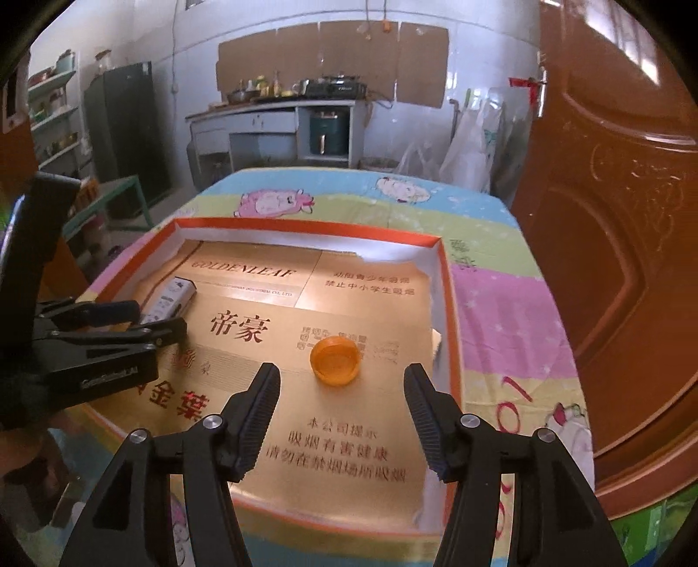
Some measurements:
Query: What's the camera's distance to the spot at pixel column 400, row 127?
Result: 1.550 m
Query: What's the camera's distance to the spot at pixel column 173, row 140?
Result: 1.929 m
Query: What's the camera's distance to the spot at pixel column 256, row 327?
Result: 0.186 m
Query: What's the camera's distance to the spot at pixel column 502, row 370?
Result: 0.168 m
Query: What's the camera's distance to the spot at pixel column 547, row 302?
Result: 0.221 m
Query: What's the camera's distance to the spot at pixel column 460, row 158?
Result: 1.064 m
